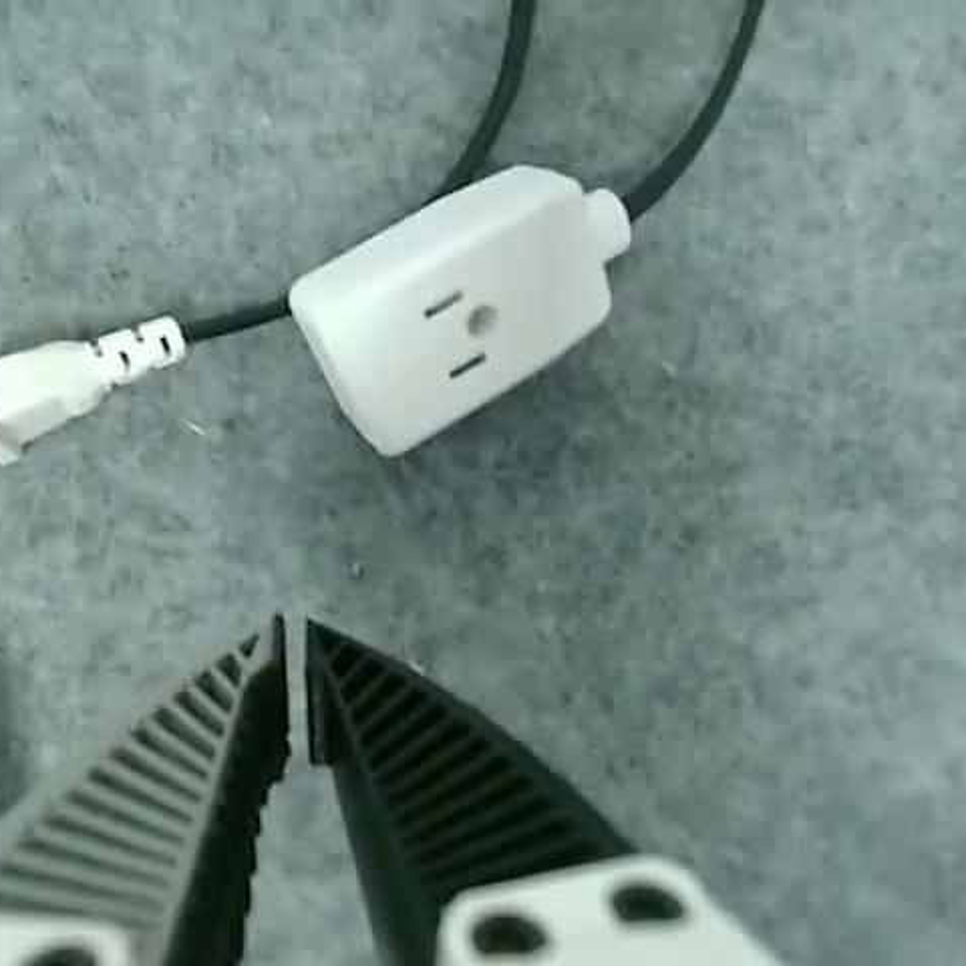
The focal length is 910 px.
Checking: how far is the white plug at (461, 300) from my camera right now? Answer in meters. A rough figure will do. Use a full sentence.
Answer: The distance between the lens and the white plug at (461, 300) is 0.14 m.
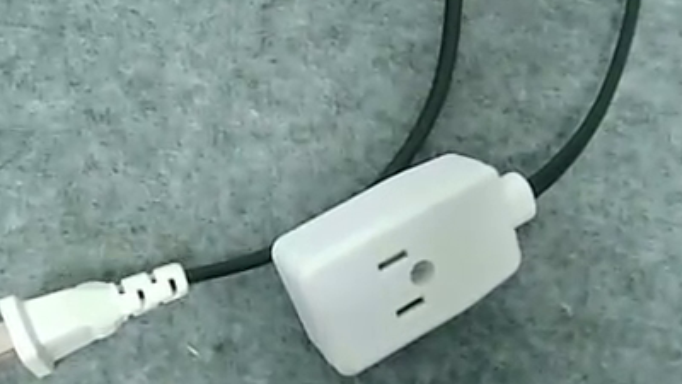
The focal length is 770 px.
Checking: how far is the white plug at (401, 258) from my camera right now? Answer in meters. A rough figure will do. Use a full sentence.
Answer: The distance between the lens and the white plug at (401, 258) is 0.16 m.
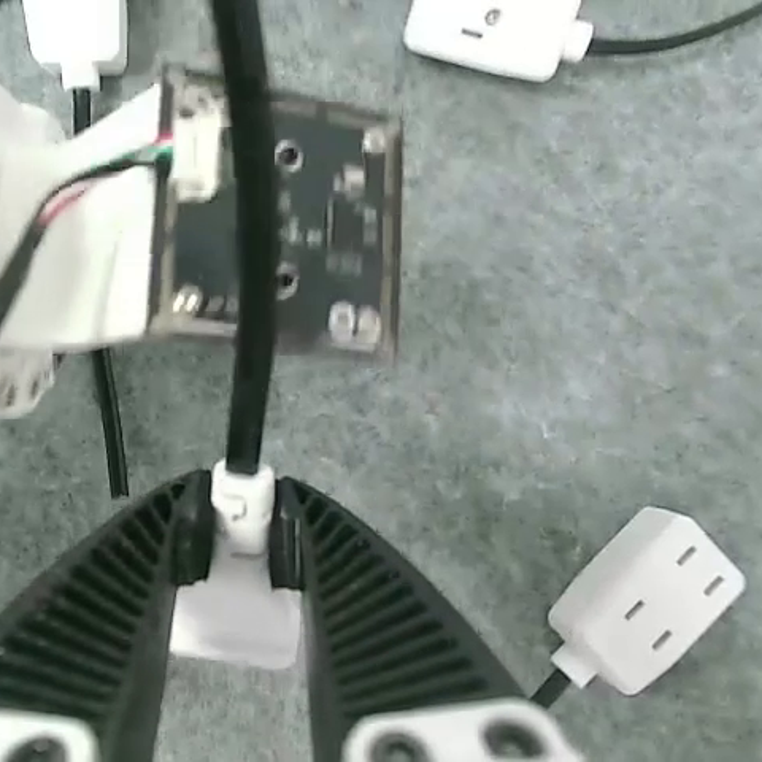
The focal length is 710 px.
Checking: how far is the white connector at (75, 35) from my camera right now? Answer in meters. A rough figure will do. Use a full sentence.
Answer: The distance between the lens and the white connector at (75, 35) is 0.22 m.
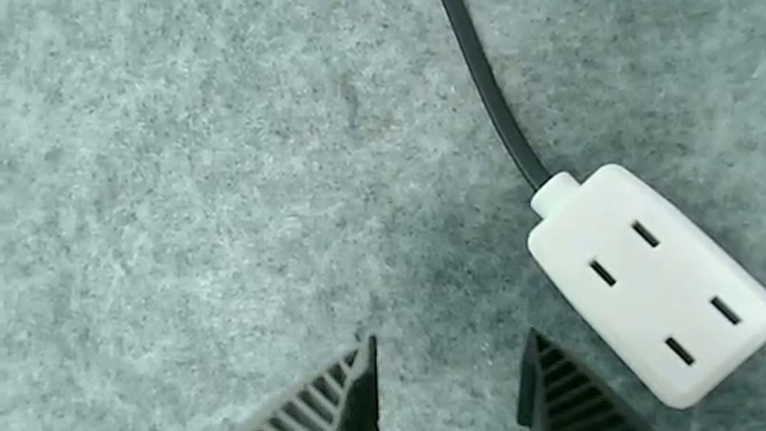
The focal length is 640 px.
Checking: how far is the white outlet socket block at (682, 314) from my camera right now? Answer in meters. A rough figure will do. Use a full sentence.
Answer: The distance between the lens and the white outlet socket block at (682, 314) is 0.13 m.
